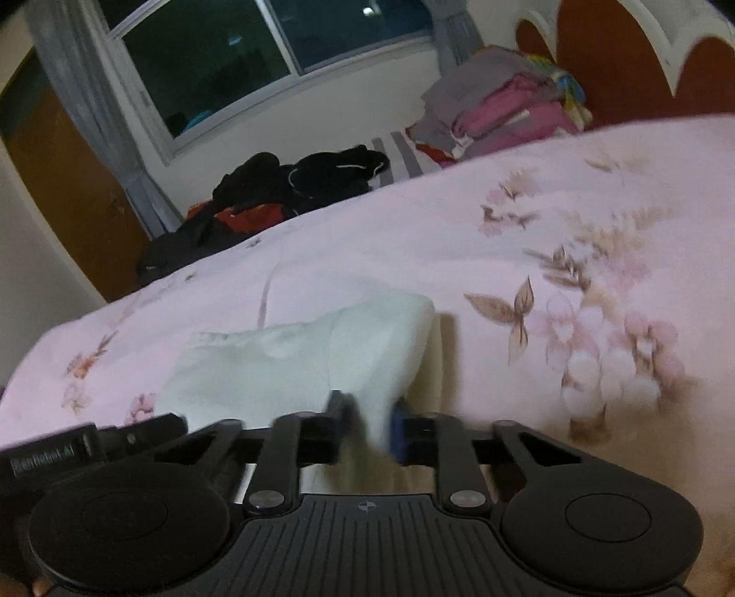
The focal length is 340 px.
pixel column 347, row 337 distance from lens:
6.6 inches
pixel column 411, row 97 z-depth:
59.0 inches
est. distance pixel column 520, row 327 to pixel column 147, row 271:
48.7 inches
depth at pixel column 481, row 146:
39.2 inches
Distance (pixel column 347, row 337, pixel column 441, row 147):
47.9 inches
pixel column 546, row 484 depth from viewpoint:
2.3 inches
